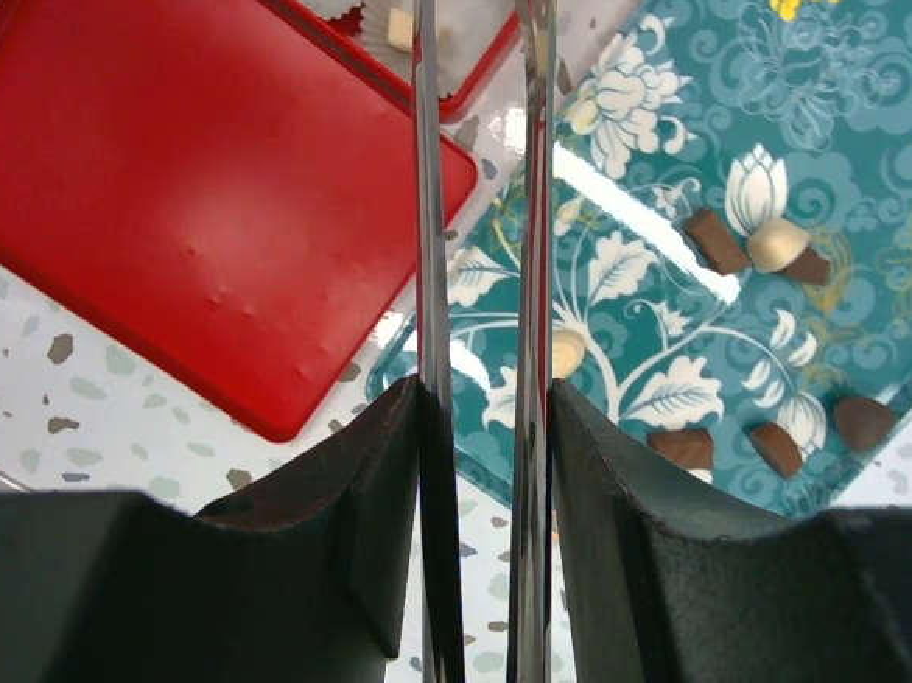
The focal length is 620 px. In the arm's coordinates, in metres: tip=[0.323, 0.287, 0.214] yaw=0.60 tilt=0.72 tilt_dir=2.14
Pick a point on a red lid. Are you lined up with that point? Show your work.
Red lid: pixel (195, 178)
Where the gripper would land if lowered straight down: (481, 297)
Gap right in the picture ≈ -0.156 m
Gap up in the picture ≈ 0.066 m
Picture right, in the arm's axes = (cos(yaw), sin(yaw)) = (cos(0.60), sin(0.60)) = (0.825, 0.565)
Picture up, in the arm's axes = (-sin(yaw), cos(yaw)) = (-0.565, 0.825)
Move = gap right * picture right + gap up * picture up = -0.156 * (0.825, 0.565) + 0.066 * (-0.565, 0.825) = (-0.166, -0.034) m
Goal = tip + move = (0.323, 0.287) + (-0.166, -0.034) = (0.157, 0.253) m
Distance to move = sqrt((-0.166)^2 + (-0.034)^2) = 0.169 m
Lined up (within 0.02 m)? 0.169 >= 0.02, so no
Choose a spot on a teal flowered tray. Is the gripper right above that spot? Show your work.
Teal flowered tray: pixel (791, 77)
Where the gripper would land if lowered straight down: (481, 297)
Gap right in the picture ≈ 0.165 m
Gap up in the picture ≈ 0.117 m
Picture right, in the arm's axes = (cos(yaw), sin(yaw)) = (cos(0.60), sin(0.60)) = (0.825, 0.565)
Picture up, in the arm's axes = (-sin(yaw), cos(yaw)) = (-0.565, 0.825)
Move = gap right * picture right + gap up * picture up = 0.165 * (0.825, 0.565) + 0.117 * (-0.565, 0.825) = (0.070, 0.190) m
Goal = tip + move = (0.323, 0.287) + (0.070, 0.190) = (0.393, 0.477) m
Distance to move = sqrt(0.070^2 + 0.190^2) = 0.202 m
Lined up (within 0.02 m)? 0.202 >= 0.02, so no
